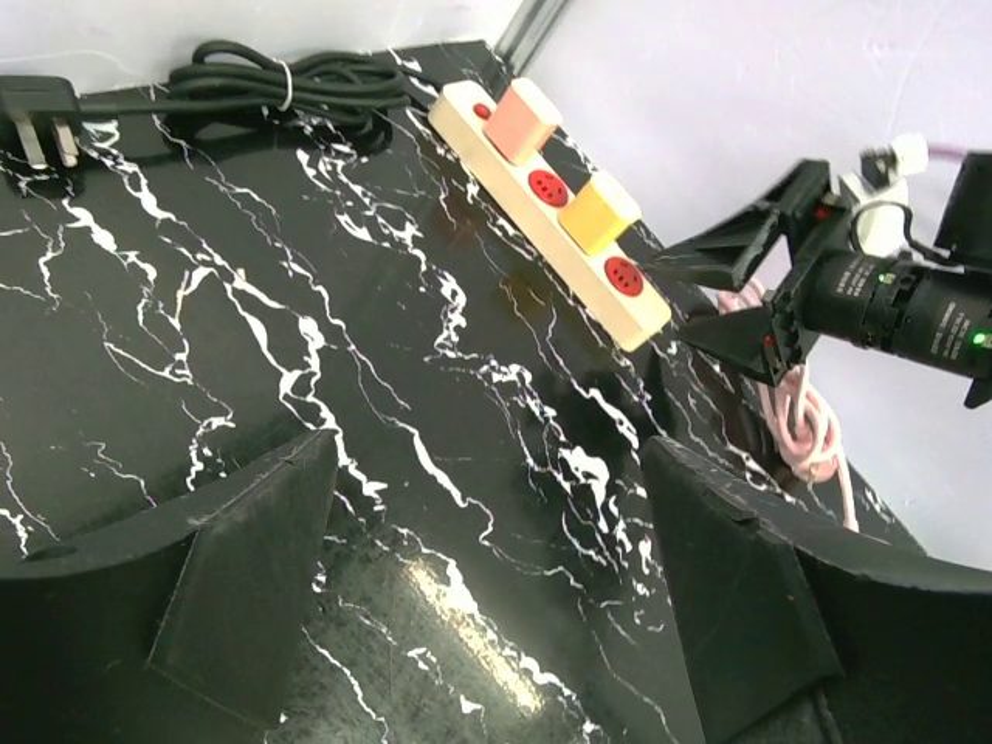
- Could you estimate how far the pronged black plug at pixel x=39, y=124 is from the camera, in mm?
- I'd say 295 mm.
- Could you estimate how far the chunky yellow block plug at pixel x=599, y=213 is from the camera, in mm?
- I'd say 428 mm.
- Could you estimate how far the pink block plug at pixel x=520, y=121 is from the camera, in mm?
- I'd say 439 mm.
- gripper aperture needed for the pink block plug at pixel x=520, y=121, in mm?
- It measures about 45 mm.
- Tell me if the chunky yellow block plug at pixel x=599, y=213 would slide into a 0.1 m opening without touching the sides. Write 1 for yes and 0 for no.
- 1
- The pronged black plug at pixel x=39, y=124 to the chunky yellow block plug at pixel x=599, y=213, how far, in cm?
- Roughly 32.6 cm.
